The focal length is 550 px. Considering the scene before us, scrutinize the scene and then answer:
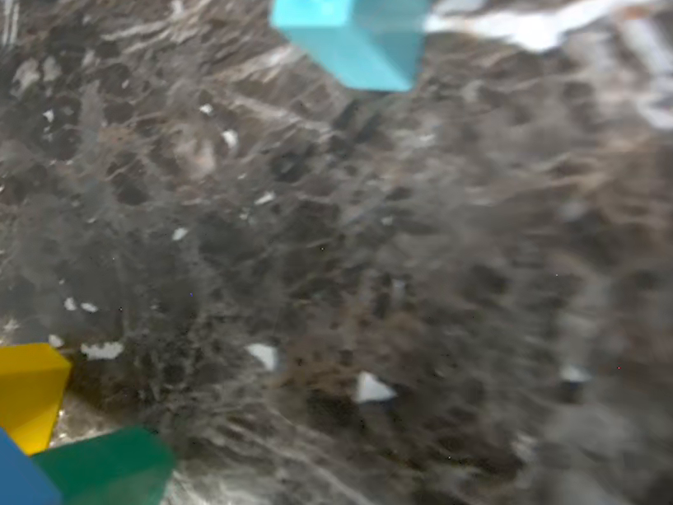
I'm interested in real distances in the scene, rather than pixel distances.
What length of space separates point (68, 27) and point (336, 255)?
0.128 metres

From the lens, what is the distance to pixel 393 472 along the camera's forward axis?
5.05 inches

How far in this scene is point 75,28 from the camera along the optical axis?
0.177 metres

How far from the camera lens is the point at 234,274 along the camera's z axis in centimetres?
14.6

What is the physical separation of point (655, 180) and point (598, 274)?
0.059ft

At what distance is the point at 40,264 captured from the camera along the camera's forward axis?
178mm

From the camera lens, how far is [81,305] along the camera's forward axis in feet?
0.554

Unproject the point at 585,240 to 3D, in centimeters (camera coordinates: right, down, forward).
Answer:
(4.4, -0.3, 11.6)

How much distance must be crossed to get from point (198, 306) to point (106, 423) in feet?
0.158

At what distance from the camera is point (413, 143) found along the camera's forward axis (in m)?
0.130

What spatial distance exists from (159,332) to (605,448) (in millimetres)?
106

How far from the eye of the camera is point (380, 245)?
5.18 inches

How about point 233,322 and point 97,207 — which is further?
point 97,207

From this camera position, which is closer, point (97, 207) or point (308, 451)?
point (308, 451)

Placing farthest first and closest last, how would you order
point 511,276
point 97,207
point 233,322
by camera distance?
point 97,207 > point 233,322 > point 511,276

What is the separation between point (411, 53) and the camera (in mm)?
125

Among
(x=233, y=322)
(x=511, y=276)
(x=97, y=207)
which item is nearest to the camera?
(x=511, y=276)

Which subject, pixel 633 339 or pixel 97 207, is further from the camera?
pixel 97 207

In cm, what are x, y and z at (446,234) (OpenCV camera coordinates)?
(2.2, -0.4, 12.6)

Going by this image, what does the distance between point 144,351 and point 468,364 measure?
8.9 cm

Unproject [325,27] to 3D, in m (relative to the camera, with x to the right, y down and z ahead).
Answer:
(-0.003, -0.037, 0.097)

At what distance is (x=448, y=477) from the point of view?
124 millimetres

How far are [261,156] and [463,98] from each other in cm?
5.1
